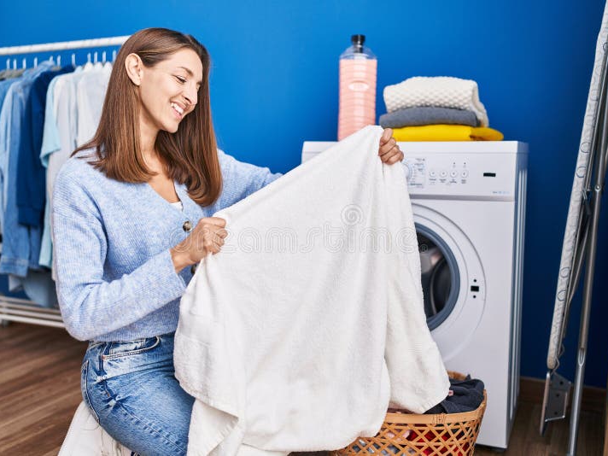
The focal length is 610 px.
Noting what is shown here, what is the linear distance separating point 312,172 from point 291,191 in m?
0.06

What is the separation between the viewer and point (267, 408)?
1209mm

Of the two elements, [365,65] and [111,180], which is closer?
[111,180]

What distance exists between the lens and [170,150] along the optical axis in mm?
1459

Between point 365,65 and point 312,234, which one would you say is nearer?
point 312,234

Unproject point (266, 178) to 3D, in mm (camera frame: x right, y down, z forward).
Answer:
(-100, -134, 1624)

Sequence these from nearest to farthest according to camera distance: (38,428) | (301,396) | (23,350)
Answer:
(301,396) → (38,428) → (23,350)

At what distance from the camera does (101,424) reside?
1.22 m

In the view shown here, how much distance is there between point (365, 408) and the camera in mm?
1216

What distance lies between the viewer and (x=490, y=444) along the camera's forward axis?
1.78 meters

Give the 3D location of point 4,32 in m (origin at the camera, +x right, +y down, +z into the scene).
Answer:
(-1.62, -1.05, 3.26)

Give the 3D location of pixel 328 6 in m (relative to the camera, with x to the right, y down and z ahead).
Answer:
(0.10, -0.90, 2.46)

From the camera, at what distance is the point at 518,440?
1.90 metres

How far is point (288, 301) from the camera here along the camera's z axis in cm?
124

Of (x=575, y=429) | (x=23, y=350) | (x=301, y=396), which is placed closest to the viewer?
(x=301, y=396)

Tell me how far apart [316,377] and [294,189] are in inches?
15.4

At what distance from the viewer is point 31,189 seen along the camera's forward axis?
2.55 meters

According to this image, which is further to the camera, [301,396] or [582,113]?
[582,113]

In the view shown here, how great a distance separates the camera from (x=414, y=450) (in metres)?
1.36

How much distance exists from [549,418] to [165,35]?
4.87 ft

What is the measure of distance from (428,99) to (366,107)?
30 cm

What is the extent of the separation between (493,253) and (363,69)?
0.80 meters

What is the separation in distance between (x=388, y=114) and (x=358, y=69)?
250 millimetres
